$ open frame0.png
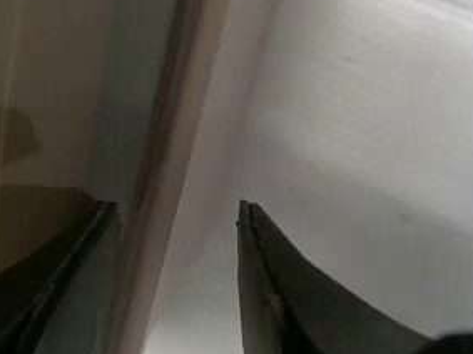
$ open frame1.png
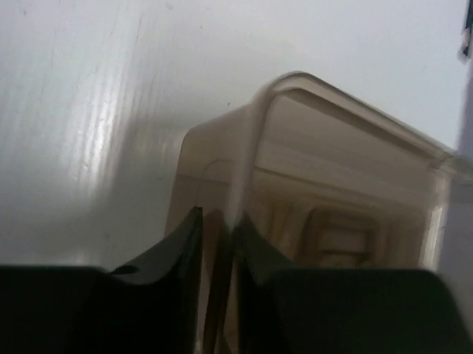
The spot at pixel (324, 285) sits 3.3 centimetres from the camera.
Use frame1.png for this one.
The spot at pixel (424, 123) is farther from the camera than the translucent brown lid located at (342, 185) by 11.8 centimetres.
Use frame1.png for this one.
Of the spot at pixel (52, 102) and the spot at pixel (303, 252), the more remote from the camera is the spot at pixel (303, 252).
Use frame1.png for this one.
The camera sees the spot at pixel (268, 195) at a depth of 24.3 centimetres.
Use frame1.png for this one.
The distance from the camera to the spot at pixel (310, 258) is 26.7 centimetres.
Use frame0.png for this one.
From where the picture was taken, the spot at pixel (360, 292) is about 28.3 centimetres away.
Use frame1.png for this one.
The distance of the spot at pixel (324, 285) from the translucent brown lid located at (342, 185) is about 25.7 centimetres.
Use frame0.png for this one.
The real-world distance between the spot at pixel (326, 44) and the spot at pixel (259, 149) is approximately 5.2 centimetres.
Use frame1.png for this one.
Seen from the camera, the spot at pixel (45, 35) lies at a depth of 15.8 centimetres.
